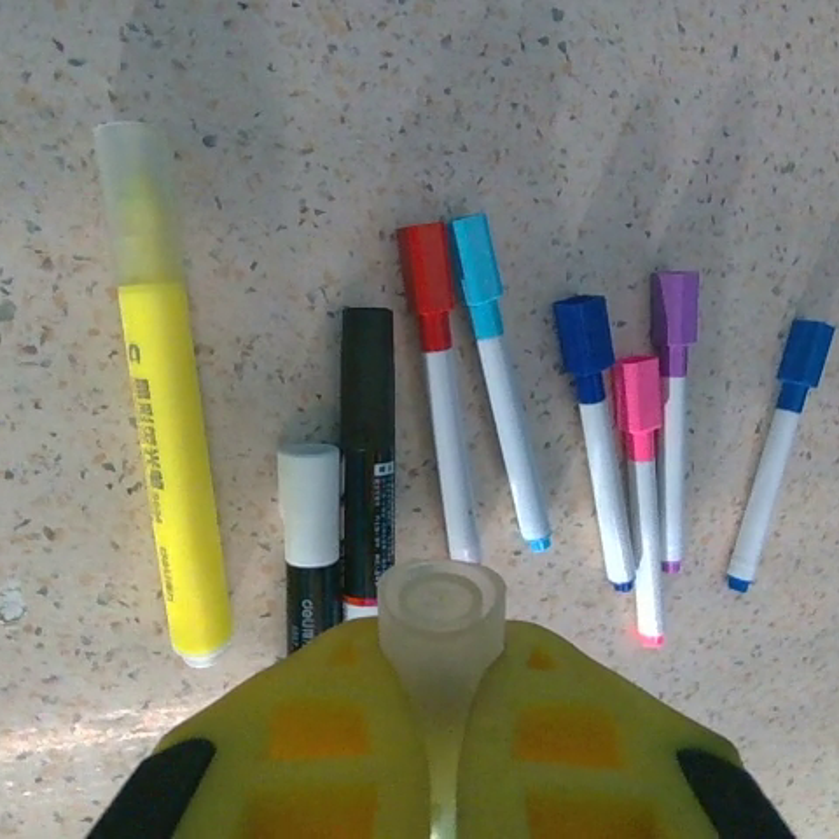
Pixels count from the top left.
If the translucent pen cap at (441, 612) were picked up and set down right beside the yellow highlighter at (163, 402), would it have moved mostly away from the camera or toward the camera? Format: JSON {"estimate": "away from the camera"}
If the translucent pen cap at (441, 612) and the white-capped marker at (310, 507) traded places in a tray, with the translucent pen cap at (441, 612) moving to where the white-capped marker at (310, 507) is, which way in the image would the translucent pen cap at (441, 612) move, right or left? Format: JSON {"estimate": "left"}
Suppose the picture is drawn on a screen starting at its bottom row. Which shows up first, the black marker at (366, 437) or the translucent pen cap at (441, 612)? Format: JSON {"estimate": "the translucent pen cap"}
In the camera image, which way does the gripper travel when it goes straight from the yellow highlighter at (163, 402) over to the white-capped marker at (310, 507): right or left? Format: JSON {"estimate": "right"}
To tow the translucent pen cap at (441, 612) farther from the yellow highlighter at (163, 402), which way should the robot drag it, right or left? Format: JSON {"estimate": "right"}
